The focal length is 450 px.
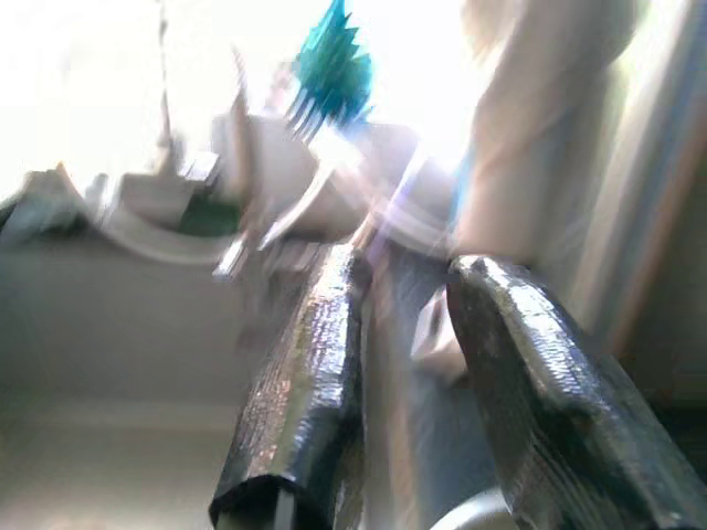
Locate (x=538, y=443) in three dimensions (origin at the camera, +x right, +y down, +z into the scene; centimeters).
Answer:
(2.6, 2.6, 6.0)

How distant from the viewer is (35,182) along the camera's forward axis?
0.42m

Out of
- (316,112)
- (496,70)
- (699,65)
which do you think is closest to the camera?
(699,65)

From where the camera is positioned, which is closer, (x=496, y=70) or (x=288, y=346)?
(x=288, y=346)

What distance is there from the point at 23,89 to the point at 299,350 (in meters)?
0.55

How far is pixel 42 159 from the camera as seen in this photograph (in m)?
0.42

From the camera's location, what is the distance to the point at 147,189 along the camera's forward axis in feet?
1.42

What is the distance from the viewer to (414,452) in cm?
23.2

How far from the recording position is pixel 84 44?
1.293 ft

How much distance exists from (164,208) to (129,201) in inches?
1.27

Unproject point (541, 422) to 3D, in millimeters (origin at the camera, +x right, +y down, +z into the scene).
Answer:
(26, 22, 59)

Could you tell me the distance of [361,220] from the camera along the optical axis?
414 millimetres

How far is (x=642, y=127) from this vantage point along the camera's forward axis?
21.4 cm

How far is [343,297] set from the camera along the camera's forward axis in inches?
2.96

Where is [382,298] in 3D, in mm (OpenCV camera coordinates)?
(25, 35, 378)

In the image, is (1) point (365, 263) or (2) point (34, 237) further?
(2) point (34, 237)

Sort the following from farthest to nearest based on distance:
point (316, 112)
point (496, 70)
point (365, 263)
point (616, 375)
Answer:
point (316, 112), point (496, 70), point (365, 263), point (616, 375)

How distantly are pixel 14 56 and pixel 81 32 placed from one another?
119 mm

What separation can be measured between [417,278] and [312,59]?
199 mm

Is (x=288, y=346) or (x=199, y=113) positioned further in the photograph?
(x=199, y=113)

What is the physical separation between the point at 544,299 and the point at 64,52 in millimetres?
477

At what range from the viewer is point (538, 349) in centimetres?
6.2
